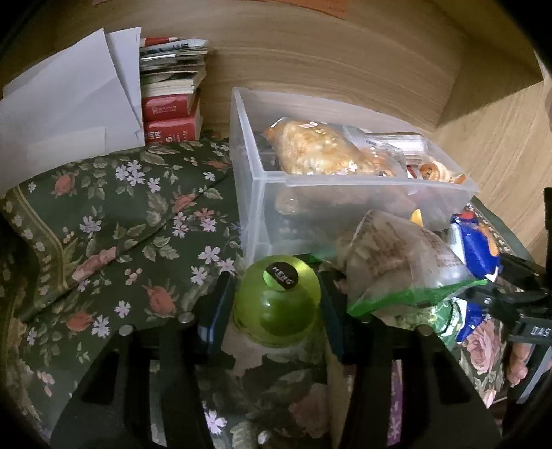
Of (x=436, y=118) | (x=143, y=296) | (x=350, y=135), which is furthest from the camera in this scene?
(x=436, y=118)

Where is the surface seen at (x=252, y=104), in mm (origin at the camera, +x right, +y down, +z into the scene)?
(-37, -186, 295)

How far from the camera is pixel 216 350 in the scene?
6.8 centimetres

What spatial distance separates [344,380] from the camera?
0.088m

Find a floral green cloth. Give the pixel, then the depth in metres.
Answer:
(121, 225), 0.138 metres

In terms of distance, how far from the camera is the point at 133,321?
0.299ft

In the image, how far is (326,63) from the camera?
0.840ft

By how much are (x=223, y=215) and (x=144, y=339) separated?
0.389ft

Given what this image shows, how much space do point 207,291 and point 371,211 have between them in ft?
0.374

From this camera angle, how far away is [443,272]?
7.8 cm

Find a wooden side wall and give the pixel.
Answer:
(500, 155)

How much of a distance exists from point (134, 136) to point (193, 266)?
158 millimetres

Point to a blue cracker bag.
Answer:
[476, 249]

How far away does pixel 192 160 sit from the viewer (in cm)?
18.8

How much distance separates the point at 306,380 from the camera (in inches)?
3.55

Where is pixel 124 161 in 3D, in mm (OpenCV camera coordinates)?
(-130, -53, 142)

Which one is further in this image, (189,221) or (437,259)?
(189,221)

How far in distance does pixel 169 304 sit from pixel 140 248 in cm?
5.2

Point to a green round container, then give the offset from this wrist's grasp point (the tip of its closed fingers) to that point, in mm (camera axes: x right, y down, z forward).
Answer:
[278,299], offset (1, 0, -38)

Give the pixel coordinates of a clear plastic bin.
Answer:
(345, 181)

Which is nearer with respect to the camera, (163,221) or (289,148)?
(289,148)

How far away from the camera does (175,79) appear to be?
0.161 m
